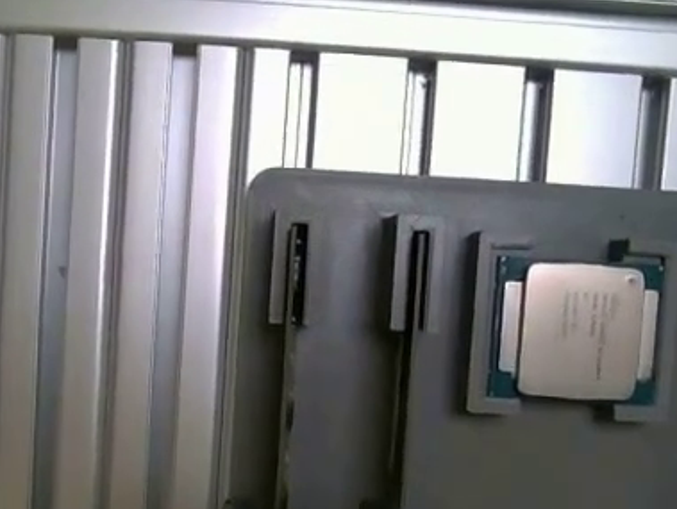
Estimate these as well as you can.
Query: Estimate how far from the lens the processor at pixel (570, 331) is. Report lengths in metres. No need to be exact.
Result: 0.23 m
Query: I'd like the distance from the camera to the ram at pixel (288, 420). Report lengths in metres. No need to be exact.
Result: 0.22 m
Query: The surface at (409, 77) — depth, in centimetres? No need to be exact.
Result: 25 cm
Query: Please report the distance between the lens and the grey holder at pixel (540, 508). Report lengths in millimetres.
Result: 237 mm
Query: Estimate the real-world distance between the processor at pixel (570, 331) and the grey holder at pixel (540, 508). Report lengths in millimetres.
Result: 62 mm
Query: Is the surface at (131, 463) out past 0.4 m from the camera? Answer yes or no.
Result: No
